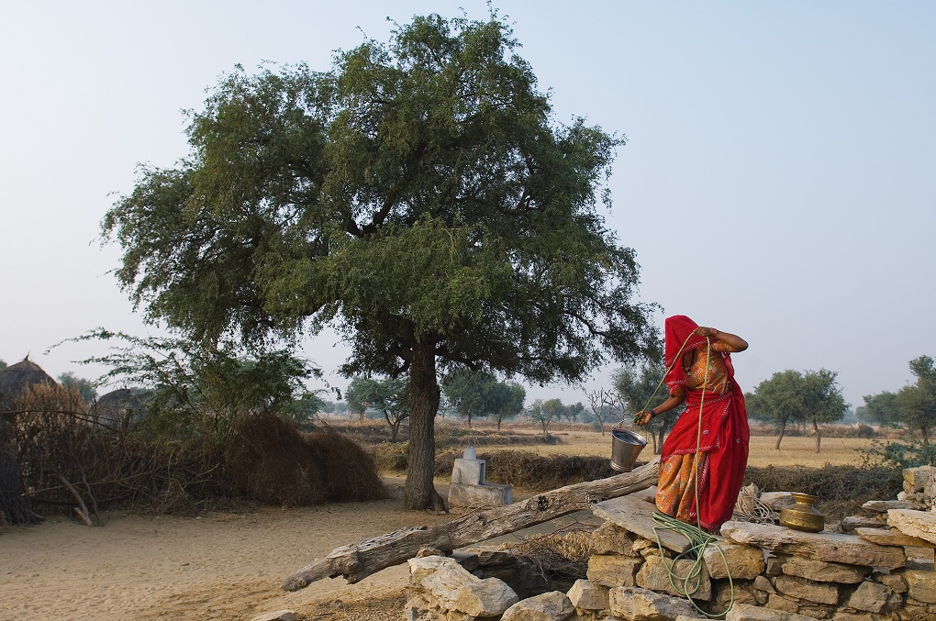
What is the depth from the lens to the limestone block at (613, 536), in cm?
552.0
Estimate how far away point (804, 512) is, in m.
4.965
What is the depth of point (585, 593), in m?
5.379
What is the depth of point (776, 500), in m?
6.828
